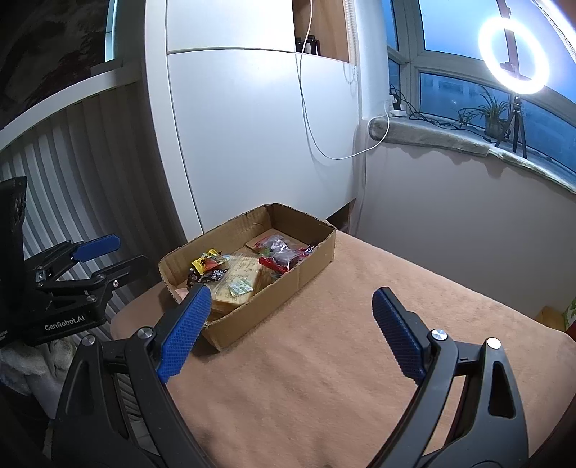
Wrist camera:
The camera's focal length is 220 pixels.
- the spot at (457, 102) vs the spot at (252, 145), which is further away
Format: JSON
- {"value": "spot at (457, 102)"}
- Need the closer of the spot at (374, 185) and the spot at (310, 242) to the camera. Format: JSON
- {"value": "spot at (310, 242)"}
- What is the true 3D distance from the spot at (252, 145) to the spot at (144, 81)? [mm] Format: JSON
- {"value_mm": 257}
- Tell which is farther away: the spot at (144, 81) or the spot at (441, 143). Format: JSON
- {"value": "spot at (441, 143)"}
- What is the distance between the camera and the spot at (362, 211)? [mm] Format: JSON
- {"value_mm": 877}
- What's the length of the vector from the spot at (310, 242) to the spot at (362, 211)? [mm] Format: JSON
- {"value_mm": 541}
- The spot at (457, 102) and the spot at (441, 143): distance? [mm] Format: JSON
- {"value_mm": 788}
